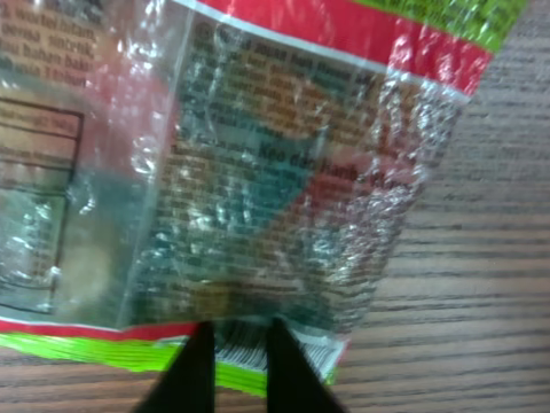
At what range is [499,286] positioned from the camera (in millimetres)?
128

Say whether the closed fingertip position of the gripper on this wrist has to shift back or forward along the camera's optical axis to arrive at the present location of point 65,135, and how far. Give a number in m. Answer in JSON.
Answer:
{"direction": "back", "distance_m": 0.019}

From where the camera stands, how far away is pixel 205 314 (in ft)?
0.314

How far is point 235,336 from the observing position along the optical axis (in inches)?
3.92

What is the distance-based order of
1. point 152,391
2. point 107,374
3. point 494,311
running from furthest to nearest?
point 494,311, point 107,374, point 152,391

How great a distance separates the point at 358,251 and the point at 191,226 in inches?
1.73

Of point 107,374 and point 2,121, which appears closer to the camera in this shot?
point 2,121

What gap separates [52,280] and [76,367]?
37 millimetres

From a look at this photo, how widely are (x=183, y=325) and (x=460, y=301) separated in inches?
3.55

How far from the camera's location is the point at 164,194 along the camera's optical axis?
0.084 meters

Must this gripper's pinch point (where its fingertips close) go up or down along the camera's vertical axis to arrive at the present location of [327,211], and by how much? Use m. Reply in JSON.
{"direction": "up", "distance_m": 0.033}

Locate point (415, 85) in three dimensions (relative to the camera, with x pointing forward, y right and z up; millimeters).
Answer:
(88, 32, 28)

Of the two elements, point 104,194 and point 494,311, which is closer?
point 104,194

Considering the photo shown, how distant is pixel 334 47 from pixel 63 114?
5.9 centimetres

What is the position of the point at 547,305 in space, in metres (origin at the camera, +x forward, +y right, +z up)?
(0.138, 0.095, -0.035)

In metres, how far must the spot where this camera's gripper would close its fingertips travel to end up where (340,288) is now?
0.031

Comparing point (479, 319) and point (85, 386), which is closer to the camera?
point (85, 386)

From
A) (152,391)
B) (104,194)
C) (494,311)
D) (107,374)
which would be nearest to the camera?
(152,391)

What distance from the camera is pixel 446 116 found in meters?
0.093

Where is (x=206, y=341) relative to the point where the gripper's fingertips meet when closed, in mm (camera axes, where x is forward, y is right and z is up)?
(-15, -5, 5)

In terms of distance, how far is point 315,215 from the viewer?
0.093m

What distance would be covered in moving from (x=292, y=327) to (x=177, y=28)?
7.9 cm

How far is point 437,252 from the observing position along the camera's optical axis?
0.117 m

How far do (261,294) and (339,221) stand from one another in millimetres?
27

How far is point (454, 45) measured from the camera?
87 millimetres

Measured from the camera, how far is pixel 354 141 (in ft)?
0.291

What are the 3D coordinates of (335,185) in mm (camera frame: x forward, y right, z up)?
(91, 14, 5)
